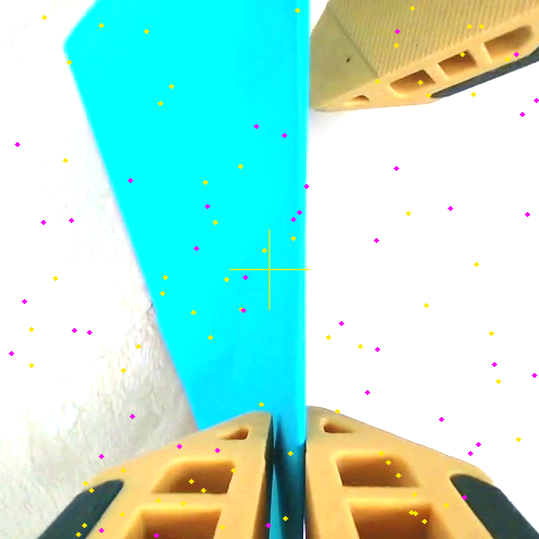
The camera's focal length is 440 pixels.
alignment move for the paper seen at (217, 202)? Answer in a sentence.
Slide 0.017 meters to the left and 0.037 meters up.
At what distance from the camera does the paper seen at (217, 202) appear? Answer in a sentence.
The camera is 0.114 meters from the paper seen at (217, 202).
